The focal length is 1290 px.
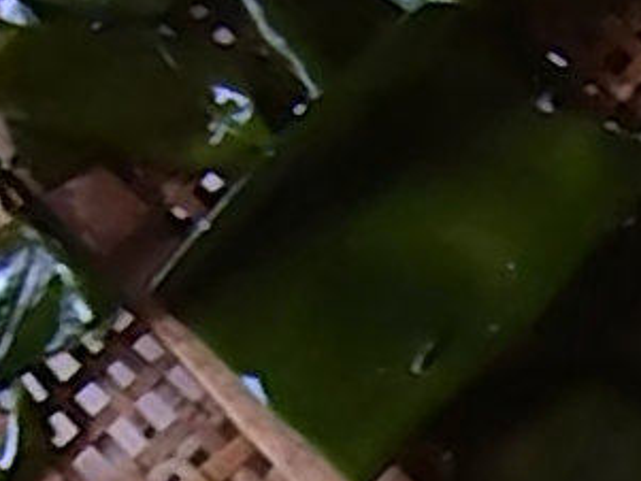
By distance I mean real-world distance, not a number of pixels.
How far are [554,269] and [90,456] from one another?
0.22 m

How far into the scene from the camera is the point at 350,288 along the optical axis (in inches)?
21.28

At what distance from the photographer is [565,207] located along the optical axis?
0.54 metres

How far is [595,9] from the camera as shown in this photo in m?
0.60

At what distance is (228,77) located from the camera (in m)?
0.58

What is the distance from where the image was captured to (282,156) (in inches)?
22.24

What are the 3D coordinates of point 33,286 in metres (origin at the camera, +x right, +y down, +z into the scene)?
(-0.120, 0.019, 0.550)

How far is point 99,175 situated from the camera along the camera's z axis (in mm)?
581

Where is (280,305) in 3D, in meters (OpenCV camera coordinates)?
(-0.017, 0.027, 0.543)

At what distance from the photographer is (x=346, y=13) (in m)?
0.60

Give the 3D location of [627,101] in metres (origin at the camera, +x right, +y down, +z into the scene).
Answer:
(0.140, -0.064, 0.581)

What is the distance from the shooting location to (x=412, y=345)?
52.1 centimetres

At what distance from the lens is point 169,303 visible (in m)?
0.56
